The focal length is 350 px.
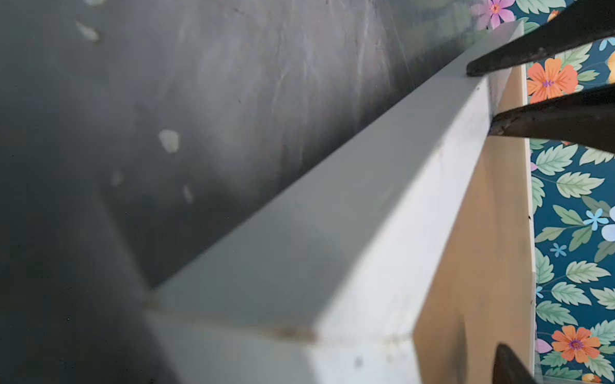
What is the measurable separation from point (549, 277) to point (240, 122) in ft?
2.279

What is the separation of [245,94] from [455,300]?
0.099 m

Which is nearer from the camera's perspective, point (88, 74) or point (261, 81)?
point (88, 74)

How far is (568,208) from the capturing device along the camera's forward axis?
0.514m

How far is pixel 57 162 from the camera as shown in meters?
0.068

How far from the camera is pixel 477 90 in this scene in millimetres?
104

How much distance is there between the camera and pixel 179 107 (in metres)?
0.083

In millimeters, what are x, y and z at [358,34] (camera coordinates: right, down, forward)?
(23, -64, 146)

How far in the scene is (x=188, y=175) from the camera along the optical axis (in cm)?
8.4

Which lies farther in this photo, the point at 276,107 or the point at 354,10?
the point at 354,10

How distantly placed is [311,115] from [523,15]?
20.56 inches

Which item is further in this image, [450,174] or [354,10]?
[354,10]

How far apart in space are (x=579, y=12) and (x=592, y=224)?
600mm

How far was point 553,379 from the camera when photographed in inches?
25.37

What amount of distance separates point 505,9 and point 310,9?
0.503 metres

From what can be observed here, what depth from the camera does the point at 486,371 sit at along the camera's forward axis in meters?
0.150

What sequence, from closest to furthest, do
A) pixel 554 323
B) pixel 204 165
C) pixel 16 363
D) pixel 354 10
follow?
pixel 16 363, pixel 204 165, pixel 354 10, pixel 554 323

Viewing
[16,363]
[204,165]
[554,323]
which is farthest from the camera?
[554,323]

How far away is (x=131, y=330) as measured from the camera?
0.244 feet

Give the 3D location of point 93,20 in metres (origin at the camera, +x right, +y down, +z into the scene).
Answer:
(-0.037, -0.029, 0.072)

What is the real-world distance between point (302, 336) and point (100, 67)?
0.061m

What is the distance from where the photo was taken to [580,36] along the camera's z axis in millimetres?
79

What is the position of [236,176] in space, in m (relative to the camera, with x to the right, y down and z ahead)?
(-0.016, -0.004, 0.093)
